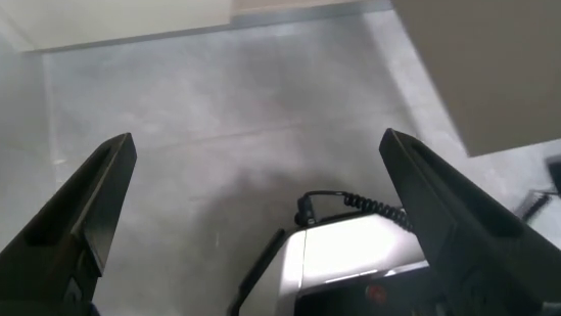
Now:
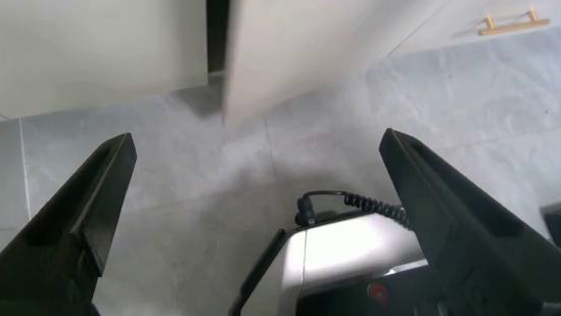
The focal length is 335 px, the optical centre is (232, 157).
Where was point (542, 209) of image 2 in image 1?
[546, 159]
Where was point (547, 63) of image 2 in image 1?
hidden
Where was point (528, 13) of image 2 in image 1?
out of view
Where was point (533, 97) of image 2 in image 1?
hidden
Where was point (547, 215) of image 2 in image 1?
[551, 165]
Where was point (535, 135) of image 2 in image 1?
hidden
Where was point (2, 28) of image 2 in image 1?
out of view
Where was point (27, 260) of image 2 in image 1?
on the gripper
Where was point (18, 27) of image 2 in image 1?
out of view
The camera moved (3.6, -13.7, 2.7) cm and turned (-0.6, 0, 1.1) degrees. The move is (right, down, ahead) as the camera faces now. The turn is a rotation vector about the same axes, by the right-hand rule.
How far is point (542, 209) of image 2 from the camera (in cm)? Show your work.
Match in image 1: (546, 159)
Lens distortion: too large to triangulate
Depth: about 76.8 cm
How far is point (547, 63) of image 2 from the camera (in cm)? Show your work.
Match in image 1: hidden, so can't triangulate
Depth: about 87.8 cm
